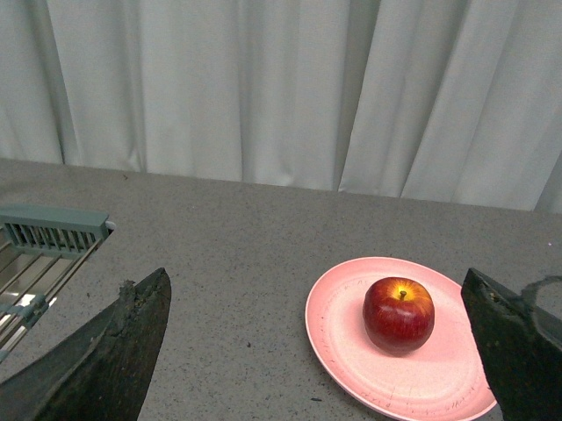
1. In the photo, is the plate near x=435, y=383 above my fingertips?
No.
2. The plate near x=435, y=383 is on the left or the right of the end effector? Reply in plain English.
In this image, the plate near x=435, y=383 sits on the gripper's right.
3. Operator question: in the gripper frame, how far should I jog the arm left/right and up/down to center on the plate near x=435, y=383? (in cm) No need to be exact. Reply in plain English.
Aligning the claw with the plate near x=435, y=383 in the end effector's frame takes 16 centimetres right and 28 centimetres down.
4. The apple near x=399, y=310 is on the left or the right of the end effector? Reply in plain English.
In this image, the apple near x=399, y=310 sits on the gripper's right.
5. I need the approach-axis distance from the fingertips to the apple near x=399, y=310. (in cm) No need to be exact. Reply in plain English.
Only counting the approach direction, the apple near x=399, y=310 is forward of the fingertip plane by 19 centimetres.
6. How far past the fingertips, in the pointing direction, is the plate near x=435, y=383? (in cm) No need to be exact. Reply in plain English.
Projected onto the approach axis, the distance from the fingertips to the plate near x=435, y=383 comes to 15 centimetres.
